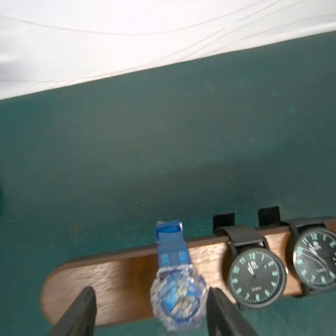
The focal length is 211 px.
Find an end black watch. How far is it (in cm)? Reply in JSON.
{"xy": [321, 259], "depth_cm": 14.5}
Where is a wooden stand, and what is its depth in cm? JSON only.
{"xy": [114, 280], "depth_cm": 15.1}
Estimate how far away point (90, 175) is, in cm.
35.8
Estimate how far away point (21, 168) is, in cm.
37.2
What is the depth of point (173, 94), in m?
0.417
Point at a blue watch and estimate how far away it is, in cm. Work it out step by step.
Location: (179, 299)
Opposite edges: (156, 276), (201, 276)
Apparent size = 201 − 156 = 45 px
Actual size ≈ 3.0 cm
Distance from the camera = focal length × actual size / apparent size = 211 × 3.0 / 45 = 14.1 cm
